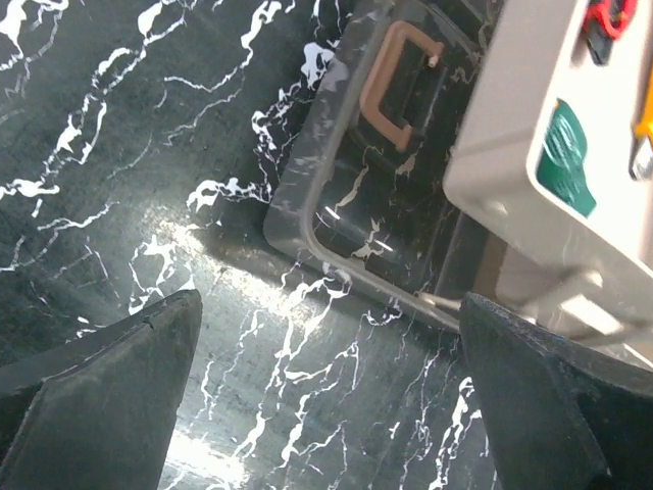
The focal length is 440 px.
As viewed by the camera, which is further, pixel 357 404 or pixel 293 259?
pixel 357 404

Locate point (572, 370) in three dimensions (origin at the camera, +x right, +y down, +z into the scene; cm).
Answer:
(4.6, 2.3, 8.1)

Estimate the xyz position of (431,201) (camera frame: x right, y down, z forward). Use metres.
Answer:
(0.103, -0.042, 0.430)

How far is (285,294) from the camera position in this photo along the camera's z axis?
1.148 ft

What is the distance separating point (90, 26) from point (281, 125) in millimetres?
142

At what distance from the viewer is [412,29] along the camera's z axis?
0.42 meters

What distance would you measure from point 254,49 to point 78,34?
4.74 inches

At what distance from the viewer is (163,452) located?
122 millimetres

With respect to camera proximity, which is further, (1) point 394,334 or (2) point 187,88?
(1) point 394,334

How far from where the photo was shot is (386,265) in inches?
15.79

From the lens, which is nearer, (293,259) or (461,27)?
(293,259)

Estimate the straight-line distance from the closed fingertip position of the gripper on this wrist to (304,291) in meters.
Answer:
0.21

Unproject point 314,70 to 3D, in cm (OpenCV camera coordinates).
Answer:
(-1.0, -14.6, 37.0)

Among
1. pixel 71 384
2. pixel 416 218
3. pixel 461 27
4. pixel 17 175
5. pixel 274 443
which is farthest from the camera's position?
pixel 461 27

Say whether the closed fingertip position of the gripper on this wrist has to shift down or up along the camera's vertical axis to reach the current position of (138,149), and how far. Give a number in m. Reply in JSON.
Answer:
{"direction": "up", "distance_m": 0.084}

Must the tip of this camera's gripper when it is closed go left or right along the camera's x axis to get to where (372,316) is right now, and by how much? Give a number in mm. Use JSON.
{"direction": "right", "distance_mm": 41}

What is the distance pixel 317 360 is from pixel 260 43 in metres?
0.26

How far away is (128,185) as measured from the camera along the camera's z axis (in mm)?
296

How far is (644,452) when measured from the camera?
0.199 feet

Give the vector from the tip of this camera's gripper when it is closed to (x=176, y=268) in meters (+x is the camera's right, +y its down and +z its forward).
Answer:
(-0.105, -0.002, 0.161)

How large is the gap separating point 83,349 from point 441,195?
388 millimetres

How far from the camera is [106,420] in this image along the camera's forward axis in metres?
0.09

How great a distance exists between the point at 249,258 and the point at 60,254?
123mm

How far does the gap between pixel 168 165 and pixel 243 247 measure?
0.257 feet

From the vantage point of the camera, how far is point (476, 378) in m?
0.13

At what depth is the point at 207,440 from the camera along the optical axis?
31.6 cm

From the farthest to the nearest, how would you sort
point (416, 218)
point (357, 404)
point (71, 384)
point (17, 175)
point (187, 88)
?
point (416, 218) > point (357, 404) > point (187, 88) > point (17, 175) > point (71, 384)
